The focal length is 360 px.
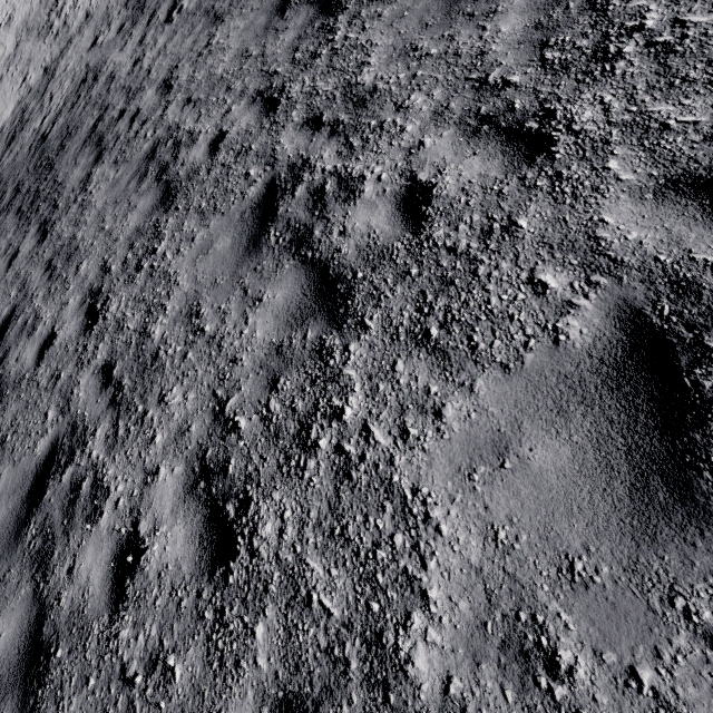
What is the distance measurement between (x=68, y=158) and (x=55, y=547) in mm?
9693

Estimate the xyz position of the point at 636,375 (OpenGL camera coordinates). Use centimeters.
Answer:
(160, -11, -204)

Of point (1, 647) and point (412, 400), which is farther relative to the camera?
point (1, 647)

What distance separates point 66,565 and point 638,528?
460 centimetres

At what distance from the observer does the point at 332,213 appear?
12.4 ft

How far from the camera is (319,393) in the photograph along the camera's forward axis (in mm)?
2928

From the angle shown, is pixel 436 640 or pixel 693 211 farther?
pixel 693 211

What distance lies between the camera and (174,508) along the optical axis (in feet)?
10.2

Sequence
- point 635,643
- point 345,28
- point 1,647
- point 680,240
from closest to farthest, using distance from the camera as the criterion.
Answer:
point 635,643 < point 680,240 < point 1,647 < point 345,28

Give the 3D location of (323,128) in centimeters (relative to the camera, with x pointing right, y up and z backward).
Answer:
(-41, 287, -449)

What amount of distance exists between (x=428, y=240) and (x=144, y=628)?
152 inches

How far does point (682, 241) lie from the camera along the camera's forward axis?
7.28 ft

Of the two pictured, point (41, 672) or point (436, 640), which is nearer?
point (436, 640)

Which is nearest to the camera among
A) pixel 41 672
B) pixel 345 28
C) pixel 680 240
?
pixel 680 240

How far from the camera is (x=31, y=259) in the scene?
23.8 ft

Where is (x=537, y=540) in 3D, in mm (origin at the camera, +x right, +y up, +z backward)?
(981, -999, -1932)

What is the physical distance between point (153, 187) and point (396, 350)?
18.8 feet

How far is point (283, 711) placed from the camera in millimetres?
2119

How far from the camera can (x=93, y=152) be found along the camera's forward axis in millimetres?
8312

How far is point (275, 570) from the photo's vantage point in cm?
248

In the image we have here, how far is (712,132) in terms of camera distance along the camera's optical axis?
2.41m

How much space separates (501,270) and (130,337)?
4.36 meters

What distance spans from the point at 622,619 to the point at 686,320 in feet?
5.33
